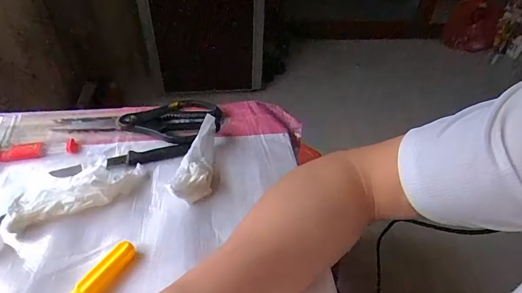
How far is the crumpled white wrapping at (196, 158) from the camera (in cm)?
40.3
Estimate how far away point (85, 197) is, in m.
0.351
